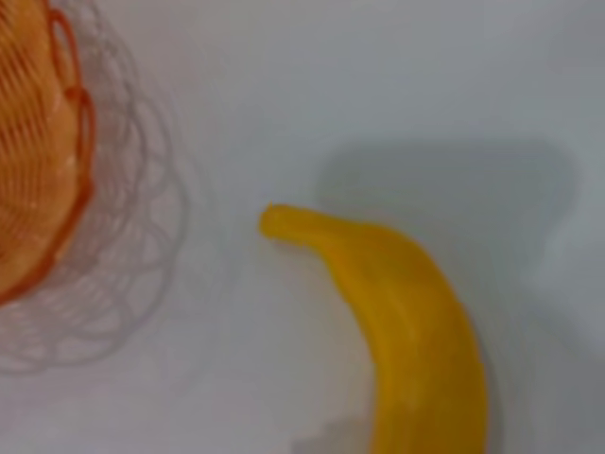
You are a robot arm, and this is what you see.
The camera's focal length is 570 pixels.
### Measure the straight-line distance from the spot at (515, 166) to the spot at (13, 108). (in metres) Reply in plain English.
The distance from the spot at (515, 166) to the spot at (13, 108) is 0.201 m.

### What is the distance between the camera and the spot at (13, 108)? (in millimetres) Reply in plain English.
In this image, the depth of the spot at (13, 108) is roughly 225 mm.

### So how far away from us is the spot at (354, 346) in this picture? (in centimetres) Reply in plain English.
The spot at (354, 346) appears at a camera distance of 21.5 cm.

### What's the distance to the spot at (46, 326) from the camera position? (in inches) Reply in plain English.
Measured from the camera, the spot at (46, 326) is 8.4 in away.

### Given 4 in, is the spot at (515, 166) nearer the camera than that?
no

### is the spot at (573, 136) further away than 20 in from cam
no

